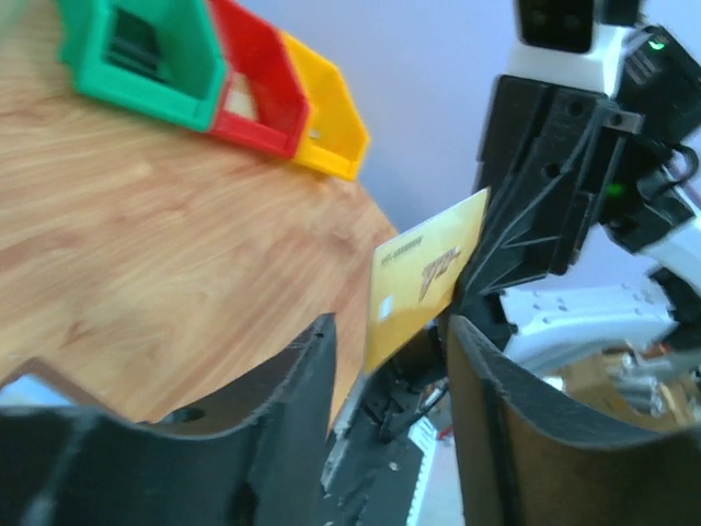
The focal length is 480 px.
The arm's lateral step to align the jaws with the gold card is 1 cm right.
Along the gripper's pointing direction, the gold card lies ahead of the fingertips by 4 cm.
